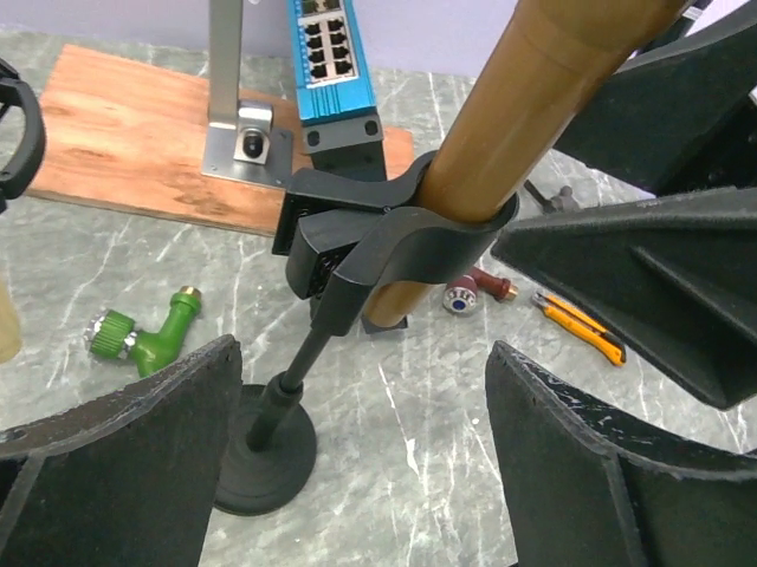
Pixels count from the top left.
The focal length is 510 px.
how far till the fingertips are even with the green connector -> 14.5 centimeters from the fingertips.
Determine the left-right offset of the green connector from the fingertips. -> 21.5 centimeters to the left to line up with the green connector.
